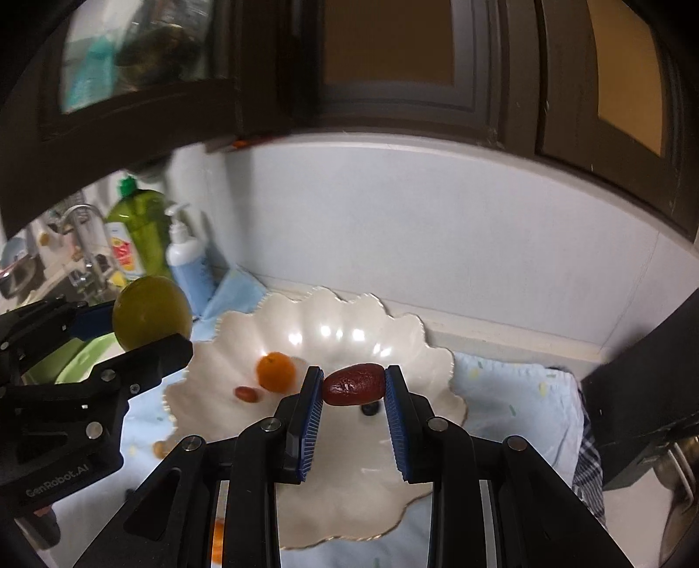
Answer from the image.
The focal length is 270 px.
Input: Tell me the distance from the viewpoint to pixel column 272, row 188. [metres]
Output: Estimated at 0.294 m.
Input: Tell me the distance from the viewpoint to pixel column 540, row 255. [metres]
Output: Estimated at 0.237 m.
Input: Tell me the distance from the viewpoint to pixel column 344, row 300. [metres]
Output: Estimated at 0.354 m.
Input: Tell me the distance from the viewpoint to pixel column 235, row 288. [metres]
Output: Estimated at 0.376 m.
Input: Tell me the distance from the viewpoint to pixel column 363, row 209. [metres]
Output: Estimated at 0.278 m.
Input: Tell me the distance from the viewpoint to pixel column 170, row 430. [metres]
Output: Estimated at 0.233 m.
